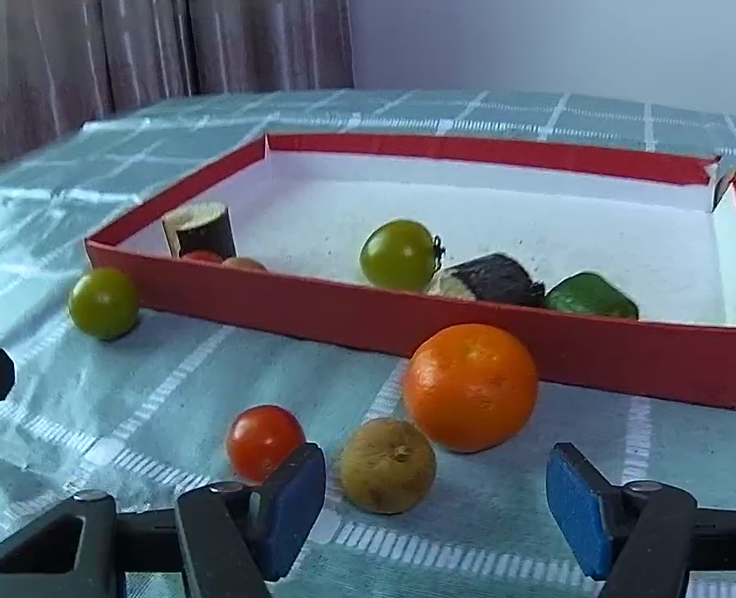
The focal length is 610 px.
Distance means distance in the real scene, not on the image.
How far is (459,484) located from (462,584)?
0.038 m

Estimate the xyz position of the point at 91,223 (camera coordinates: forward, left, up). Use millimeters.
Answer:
(423, 204, 55)

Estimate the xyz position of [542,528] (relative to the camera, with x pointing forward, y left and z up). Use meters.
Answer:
(0.167, -0.050, -0.067)

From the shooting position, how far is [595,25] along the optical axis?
1.038 meters

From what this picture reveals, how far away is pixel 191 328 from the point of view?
283 mm

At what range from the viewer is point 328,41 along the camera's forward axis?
1396mm

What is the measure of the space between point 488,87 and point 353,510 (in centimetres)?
120.2

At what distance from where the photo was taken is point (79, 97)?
3.241ft

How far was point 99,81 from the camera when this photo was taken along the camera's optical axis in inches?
38.50

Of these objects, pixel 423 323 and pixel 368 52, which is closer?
pixel 423 323

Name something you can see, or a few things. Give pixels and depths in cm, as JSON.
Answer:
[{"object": "red tomato", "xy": [263, 441], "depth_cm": 18.9}, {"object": "green tomato", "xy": [104, 302], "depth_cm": 27.1}, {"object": "brown fruit", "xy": [389, 464], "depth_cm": 17.1}, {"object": "red box", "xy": [657, 354], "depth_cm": 19.7}]

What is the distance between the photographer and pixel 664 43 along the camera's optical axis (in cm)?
97.1

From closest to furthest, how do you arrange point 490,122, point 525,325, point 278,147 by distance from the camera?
1. point 525,325
2. point 278,147
3. point 490,122

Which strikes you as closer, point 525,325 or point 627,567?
point 627,567

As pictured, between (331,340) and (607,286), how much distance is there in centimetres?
11.4

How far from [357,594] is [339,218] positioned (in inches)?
9.95

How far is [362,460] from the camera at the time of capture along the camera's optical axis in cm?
17.5

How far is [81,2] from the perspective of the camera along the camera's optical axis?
0.899 meters
